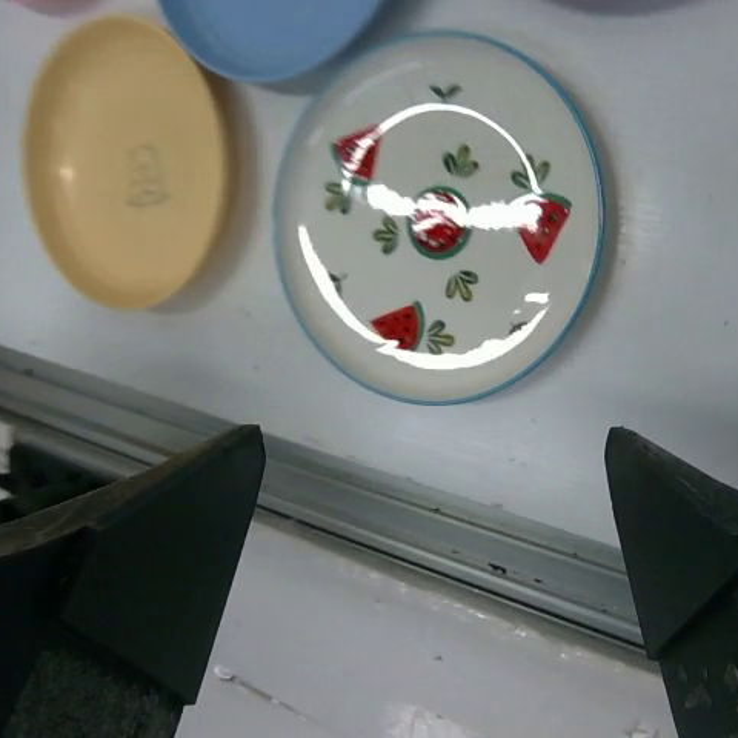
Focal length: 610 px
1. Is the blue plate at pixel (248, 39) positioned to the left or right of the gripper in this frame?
left
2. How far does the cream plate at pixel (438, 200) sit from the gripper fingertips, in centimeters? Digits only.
23.4
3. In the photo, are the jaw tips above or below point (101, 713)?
Above.
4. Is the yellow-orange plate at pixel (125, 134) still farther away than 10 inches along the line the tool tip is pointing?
Yes.
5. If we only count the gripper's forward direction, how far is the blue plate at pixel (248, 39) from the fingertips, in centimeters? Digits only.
32.4
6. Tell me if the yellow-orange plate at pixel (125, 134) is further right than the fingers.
No.
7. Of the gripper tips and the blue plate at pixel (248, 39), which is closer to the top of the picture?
The blue plate at pixel (248, 39).
